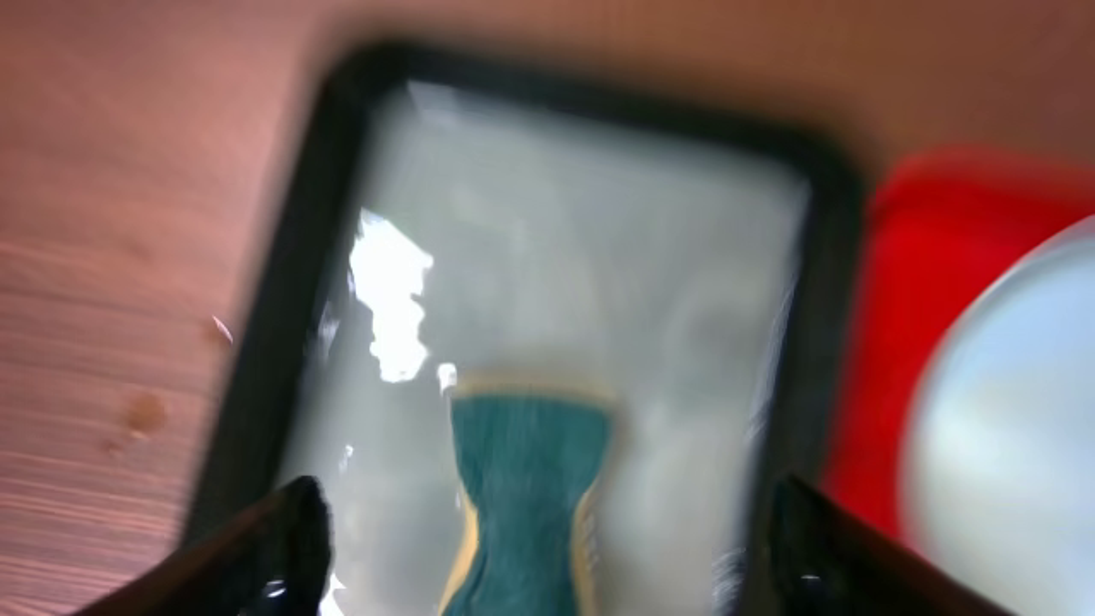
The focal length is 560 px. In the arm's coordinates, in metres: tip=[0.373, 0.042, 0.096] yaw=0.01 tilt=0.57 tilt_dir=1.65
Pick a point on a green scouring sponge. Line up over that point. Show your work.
Green scouring sponge: at (531, 428)
Spot straight below the gripper: (558, 444)
Error right in the picture ~ -0.009 m
Error up in the picture ~ 0.004 m
Picture right, in the arm's axes = (cos(yaw), sin(yaw)) = (cos(0.01), sin(0.01)) = (1.000, 0.010)
Picture up, in the arm's axes = (-sin(yaw), cos(yaw)) = (-0.010, 1.000)
Move = error right * picture right + error up * picture up = -0.009 * (1.000, 0.010) + 0.004 * (-0.010, 1.000) = (-0.009, 0.004) m
Goal = tip + move = (0.373, 0.042) + (-0.009, 0.004) = (0.364, 0.046) m
Length of the move = sqrt((-0.009)**2 + 0.004**2) = 0.010 m
Lined up before the move (within 0.02 m)? 0.010 < 0.02, so yes
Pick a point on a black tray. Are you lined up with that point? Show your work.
Black tray: at (378, 67)
Spot straight below the gripper: (558, 444)
Error right in the picture ~ -0.066 m
Error up in the picture ~ 0.133 m
Picture right, in the arm's axes = (cos(yaw), sin(yaw)) = (cos(0.01), sin(0.01)) = (1.000, 0.010)
Picture up, in the arm's axes = (-sin(yaw), cos(yaw)) = (-0.010, 1.000)
Move = error right * picture right + error up * picture up = -0.066 * (1.000, 0.010) + 0.133 * (-0.010, 1.000) = (-0.067, 0.132) m
Goal = tip + move = (0.373, 0.042) + (-0.067, 0.132) = (0.306, 0.174) m
Length of the move = sqrt((-0.067)**2 + 0.132**2) = 0.148 m
Lined up (within 0.02 m)? 0.148 >= 0.02, so no
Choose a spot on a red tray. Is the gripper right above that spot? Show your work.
Red tray: at (967, 206)
Spot straight below the gripper: (558, 444)
Error right in the picture ~ 0.152 m
Error up in the picture ~ 0.084 m
Picture right, in the arm's axes = (cos(yaw), sin(yaw)) = (cos(0.01), sin(0.01)) = (1.000, 0.010)
Picture up, in the arm's axes = (-sin(yaw), cos(yaw)) = (-0.010, 1.000)
Move = error right * picture right + error up * picture up = 0.152 * (1.000, 0.010) + 0.084 * (-0.010, 1.000) = (0.151, 0.086) m
Goal = tip + move = (0.373, 0.042) + (0.151, 0.086) = (0.524, 0.128) m
Length of the move = sqrt(0.151**2 + 0.086**2) = 0.174 m
Lined up (within 0.02 m)? 0.174 >= 0.02, so no
